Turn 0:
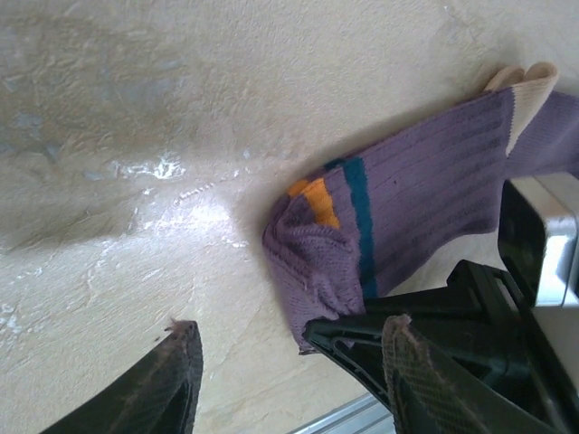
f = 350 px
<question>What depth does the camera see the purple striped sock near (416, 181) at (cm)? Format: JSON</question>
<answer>{"estimate_cm": 17.6}</answer>
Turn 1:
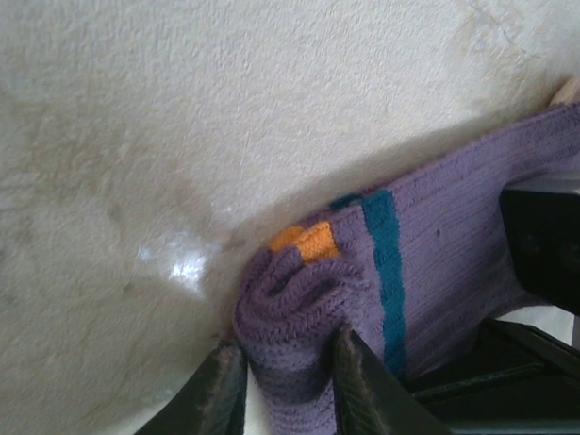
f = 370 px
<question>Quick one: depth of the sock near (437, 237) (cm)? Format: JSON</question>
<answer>{"estimate_cm": 11.7}</answer>
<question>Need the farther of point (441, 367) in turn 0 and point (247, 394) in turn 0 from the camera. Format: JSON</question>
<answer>{"estimate": "point (247, 394) in turn 0"}</answer>
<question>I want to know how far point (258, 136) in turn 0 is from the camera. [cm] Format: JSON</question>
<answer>{"estimate_cm": 12.9}</answer>
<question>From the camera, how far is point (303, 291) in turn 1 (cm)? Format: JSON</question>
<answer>{"estimate_cm": 8.6}</answer>
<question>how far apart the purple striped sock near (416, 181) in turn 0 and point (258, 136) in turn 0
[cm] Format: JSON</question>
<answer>{"estimate_cm": 9.0}</answer>
